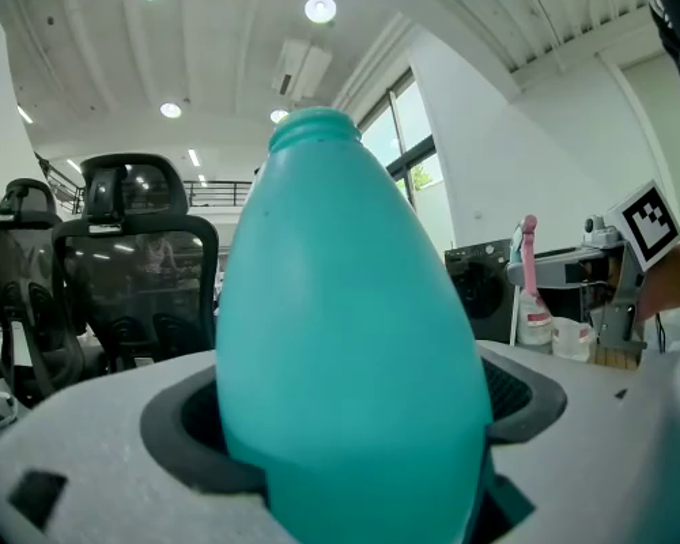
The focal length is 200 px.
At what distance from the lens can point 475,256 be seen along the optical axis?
1.601 meters

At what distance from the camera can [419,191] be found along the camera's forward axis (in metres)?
3.350

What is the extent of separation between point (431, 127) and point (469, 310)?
2.655 meters

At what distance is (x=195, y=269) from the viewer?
18.66 inches

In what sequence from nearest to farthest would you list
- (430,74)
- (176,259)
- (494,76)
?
(176,259)
(494,76)
(430,74)

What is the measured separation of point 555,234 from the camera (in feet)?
4.524

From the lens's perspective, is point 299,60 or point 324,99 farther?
point 324,99

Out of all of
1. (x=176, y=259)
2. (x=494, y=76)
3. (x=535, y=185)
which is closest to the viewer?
(x=176, y=259)

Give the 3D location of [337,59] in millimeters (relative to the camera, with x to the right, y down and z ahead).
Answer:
(-193, -4635, 3093)

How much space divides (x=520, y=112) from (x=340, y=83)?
4.363 metres

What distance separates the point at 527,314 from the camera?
1.237 meters

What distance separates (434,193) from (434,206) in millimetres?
213

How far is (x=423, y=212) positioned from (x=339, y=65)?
395.7 cm

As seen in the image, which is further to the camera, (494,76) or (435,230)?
(435,230)

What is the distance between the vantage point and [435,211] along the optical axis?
310.8 cm

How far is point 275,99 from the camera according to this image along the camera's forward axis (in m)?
4.153

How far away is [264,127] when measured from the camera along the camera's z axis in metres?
4.953

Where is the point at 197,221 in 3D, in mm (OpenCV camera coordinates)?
(-354, -115, 450)

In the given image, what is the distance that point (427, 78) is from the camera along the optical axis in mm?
2192

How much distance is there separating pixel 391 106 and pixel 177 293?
4.875 m

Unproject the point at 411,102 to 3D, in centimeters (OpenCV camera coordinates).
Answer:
(133.8, -329.8, 301.8)

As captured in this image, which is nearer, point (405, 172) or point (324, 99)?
point (405, 172)

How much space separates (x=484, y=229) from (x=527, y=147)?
3.554 ft
